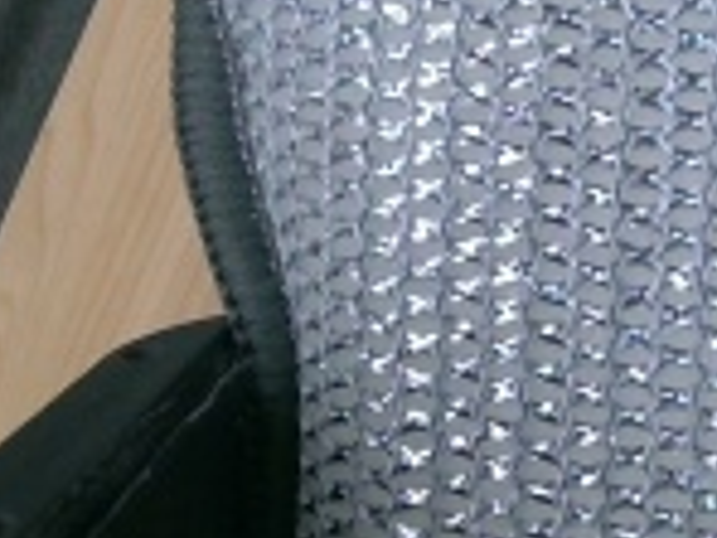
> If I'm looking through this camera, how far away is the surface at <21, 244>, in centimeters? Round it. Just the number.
40
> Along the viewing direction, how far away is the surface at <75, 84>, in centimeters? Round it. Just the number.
40
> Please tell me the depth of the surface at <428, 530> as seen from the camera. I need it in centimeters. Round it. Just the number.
8
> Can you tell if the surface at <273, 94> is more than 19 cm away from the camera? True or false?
False
